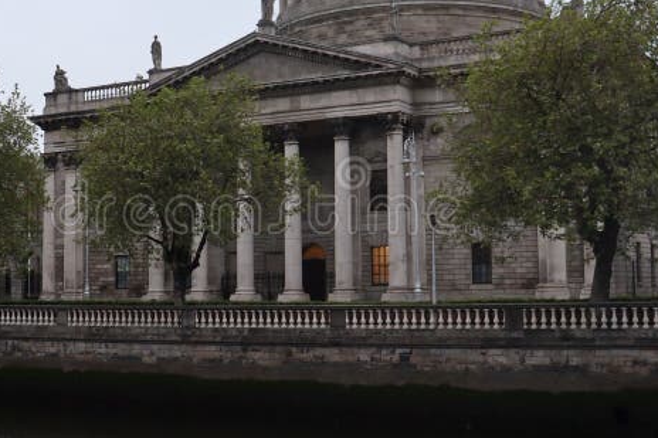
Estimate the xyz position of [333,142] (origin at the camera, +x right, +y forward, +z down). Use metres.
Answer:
(0.22, 47.41, -3.59)

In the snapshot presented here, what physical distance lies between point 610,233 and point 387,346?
8.22m

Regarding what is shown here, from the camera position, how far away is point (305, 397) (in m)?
25.9

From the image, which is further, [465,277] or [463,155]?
[465,277]

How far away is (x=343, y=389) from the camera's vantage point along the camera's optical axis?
25558 millimetres

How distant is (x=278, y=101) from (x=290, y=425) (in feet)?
77.2

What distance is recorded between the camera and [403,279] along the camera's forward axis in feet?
143

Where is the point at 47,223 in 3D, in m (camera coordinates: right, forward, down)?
(-15.02, 53.21, 0.23)

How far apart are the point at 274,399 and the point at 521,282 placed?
20896 mm

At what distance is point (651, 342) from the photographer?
75.2ft

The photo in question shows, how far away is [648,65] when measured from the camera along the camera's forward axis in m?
28.9

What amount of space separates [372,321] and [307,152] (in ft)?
78.4

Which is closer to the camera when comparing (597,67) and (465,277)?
(597,67)

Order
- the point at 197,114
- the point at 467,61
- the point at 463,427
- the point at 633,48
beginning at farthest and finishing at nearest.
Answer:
1. the point at 467,61
2. the point at 197,114
3. the point at 633,48
4. the point at 463,427

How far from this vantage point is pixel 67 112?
52.0 m

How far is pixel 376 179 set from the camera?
47139mm

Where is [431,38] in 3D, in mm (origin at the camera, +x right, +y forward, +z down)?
(5190, 51478, -9129)

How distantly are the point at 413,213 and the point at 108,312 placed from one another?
18756mm

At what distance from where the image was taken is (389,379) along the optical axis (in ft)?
82.9

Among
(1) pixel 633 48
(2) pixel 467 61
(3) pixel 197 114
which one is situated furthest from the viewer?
(2) pixel 467 61

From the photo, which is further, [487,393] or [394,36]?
[394,36]

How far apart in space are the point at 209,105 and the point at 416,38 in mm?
20169

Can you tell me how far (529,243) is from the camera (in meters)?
44.4
